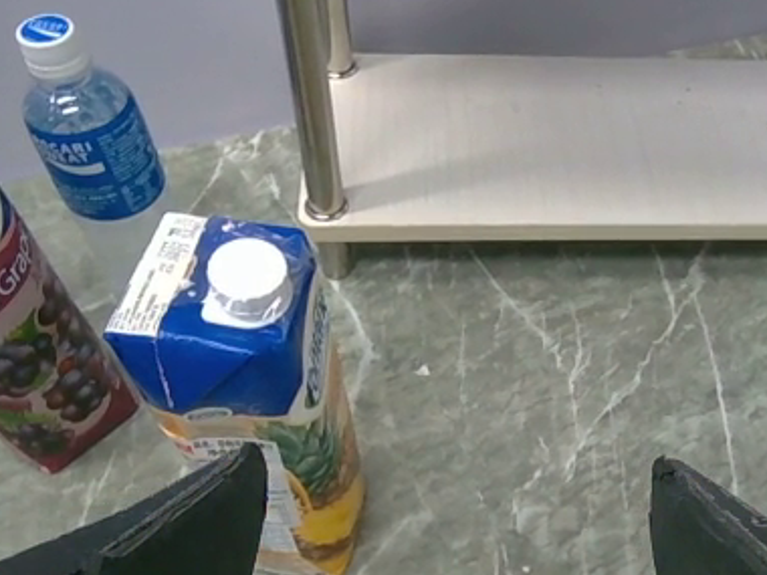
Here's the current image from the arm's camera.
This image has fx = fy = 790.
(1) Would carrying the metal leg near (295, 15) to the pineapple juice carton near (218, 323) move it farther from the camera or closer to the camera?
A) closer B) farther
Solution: A
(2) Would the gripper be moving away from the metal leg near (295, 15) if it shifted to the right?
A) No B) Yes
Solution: B
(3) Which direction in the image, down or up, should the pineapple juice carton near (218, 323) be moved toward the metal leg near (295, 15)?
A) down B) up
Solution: B
